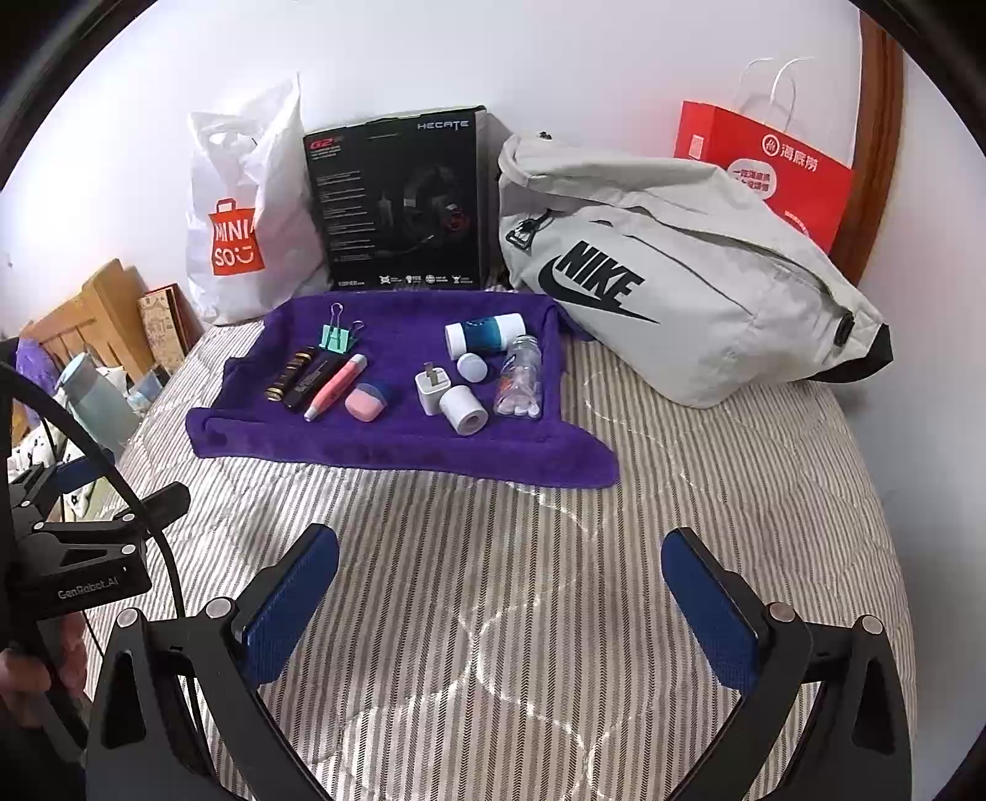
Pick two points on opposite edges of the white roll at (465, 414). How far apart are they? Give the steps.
Real span ≈ 4.1 cm
Edges: (447, 390), (477, 430)
Span in the image = √((477 - 447)² + (430 - 390)²) = 50 px
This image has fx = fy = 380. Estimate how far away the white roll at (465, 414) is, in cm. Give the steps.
Distance from the camera = focal length · real span / span in the image = 380 · 4.1 / 50 = 31.2 cm
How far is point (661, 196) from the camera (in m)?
0.293
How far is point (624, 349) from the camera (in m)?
0.348
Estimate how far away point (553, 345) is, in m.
0.345
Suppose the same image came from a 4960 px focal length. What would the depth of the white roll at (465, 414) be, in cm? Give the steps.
Distance from the camera = focal length · real span / span in the image = 4960 · 4.1 / 50 = 406.7 cm
